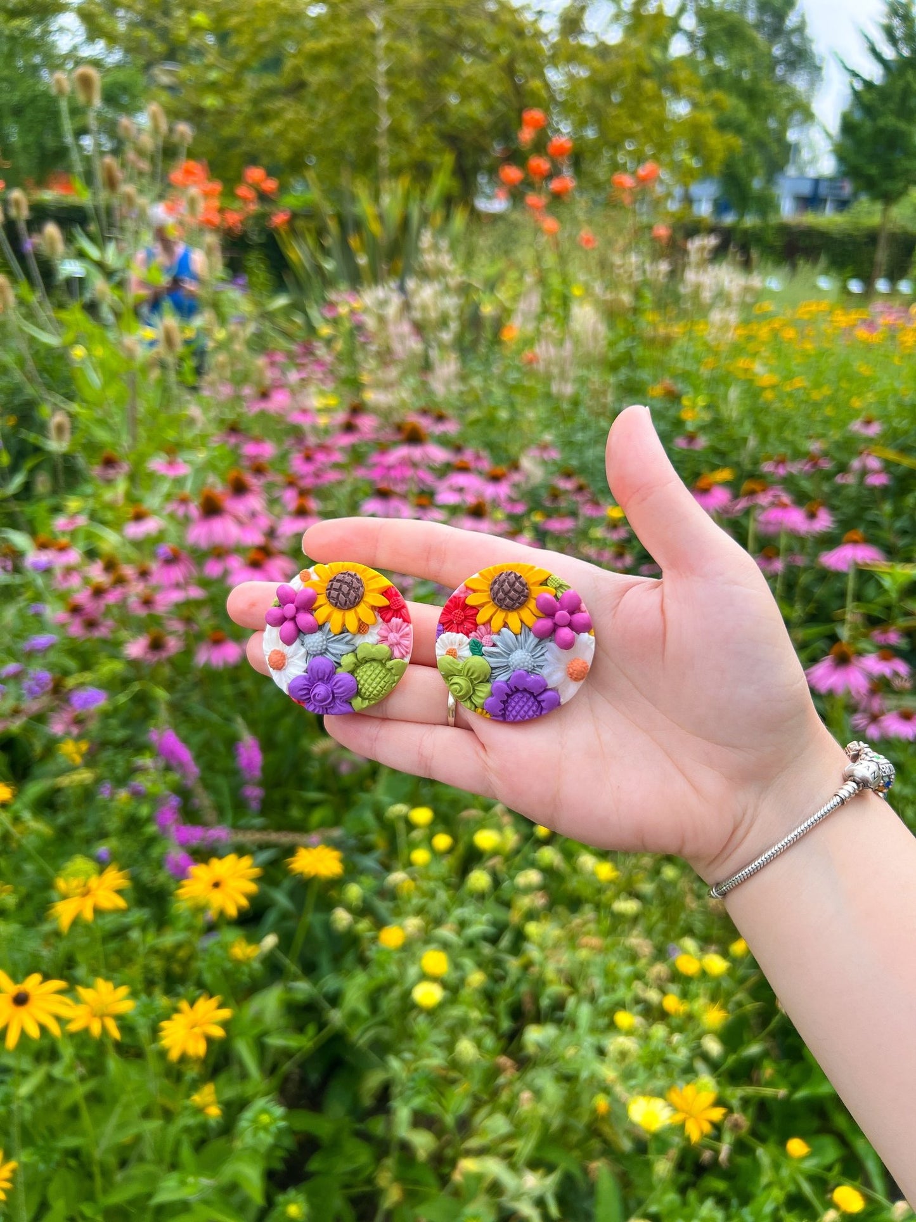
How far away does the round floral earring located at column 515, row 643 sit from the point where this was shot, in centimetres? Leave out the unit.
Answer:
28.7
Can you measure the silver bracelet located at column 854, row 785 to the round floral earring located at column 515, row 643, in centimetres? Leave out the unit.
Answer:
9.7
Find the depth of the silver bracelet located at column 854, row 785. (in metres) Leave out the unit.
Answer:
0.256
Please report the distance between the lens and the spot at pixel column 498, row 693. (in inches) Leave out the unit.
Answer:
11.1
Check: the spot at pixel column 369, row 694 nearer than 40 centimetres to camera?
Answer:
Yes
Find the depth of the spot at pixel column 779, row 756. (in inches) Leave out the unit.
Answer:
10.2
